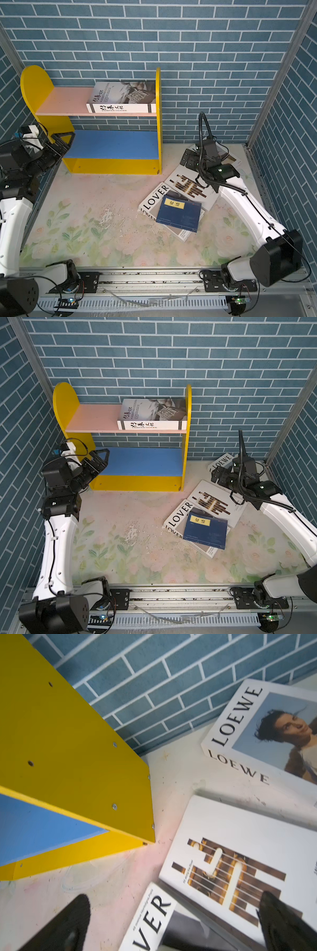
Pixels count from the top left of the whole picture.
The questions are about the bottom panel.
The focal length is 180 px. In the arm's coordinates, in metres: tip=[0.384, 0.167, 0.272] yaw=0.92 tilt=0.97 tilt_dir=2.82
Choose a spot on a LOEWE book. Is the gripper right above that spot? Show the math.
LOEWE book: at (297, 741)
Going straight down, the gripper lands at: (234, 892)
Offset right in the picture ≈ 0.144 m
Offset up in the picture ≈ 0.222 m
Picture right, in the arm's axes = (cos(yaw), sin(yaw)) = (cos(0.92), sin(0.92)) = (0.606, 0.796)
Picture up, in the arm's axes = (-sin(yaw), cos(yaw)) = (-0.796, 0.606)
Move = offset right * picture right + offset up * picture up = 0.144 * (0.606, 0.796) + 0.222 * (-0.796, 0.606) = (-0.089, 0.249) m
Target = tip + move = (0.384, 0.167) + (-0.089, 0.249) = (0.295, 0.416) m
Distance to move = sqrt((-0.089)^2 + 0.249^2) = 0.264 m
Lined up (within 0.02 m)? 0.264 >= 0.02, so no
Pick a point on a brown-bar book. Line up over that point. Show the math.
Brown-bar book: at (242, 853)
Going straight down, the gripper lands at: (234, 892)
Offset right in the picture ≈ 0.023 m
Offset up in the picture ≈ 0.054 m
Picture right, in the arm's axes = (cos(yaw), sin(yaw)) = (cos(0.92), sin(0.92)) = (0.606, 0.796)
Picture up, in the arm's axes = (-sin(yaw), cos(yaw)) = (-0.796, 0.606)
Move = offset right * picture right + offset up * picture up = 0.023 * (0.606, 0.796) + 0.054 * (-0.796, 0.606) = (-0.029, 0.051) m
Target = tip + move = (0.384, 0.167) + (-0.029, 0.051) = (0.355, 0.218) m
Distance to move = sqrt((-0.029)^2 + 0.051^2) = 0.059 m
Lined up already (within 0.02 m)? 0.059 >= 0.02, so no
